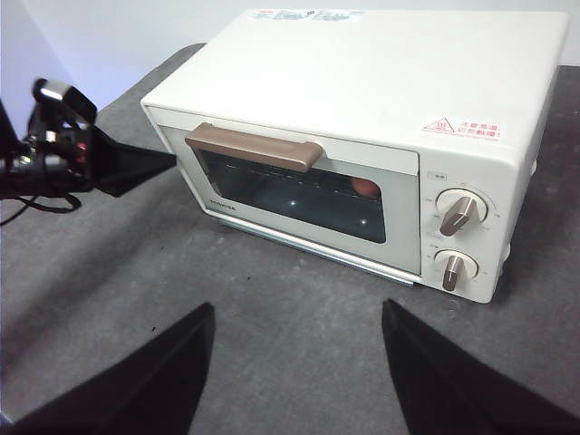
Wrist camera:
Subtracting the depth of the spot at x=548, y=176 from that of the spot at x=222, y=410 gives -0.105 m.
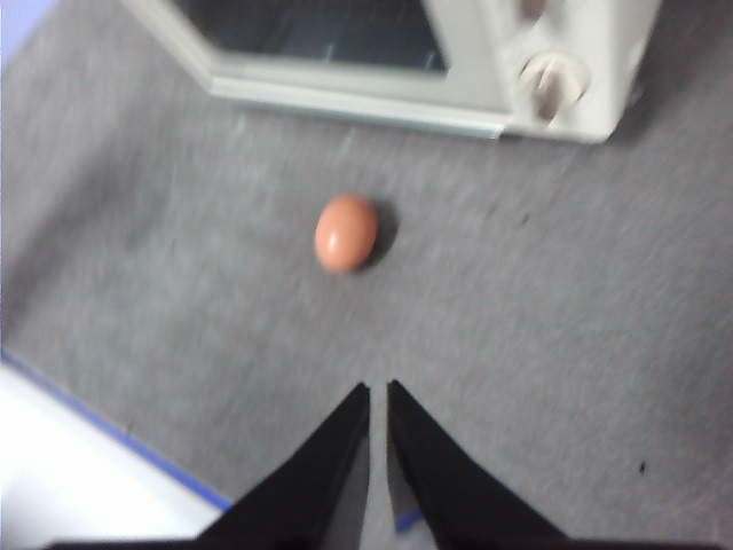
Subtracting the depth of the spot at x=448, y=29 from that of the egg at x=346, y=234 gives 0.060 m.
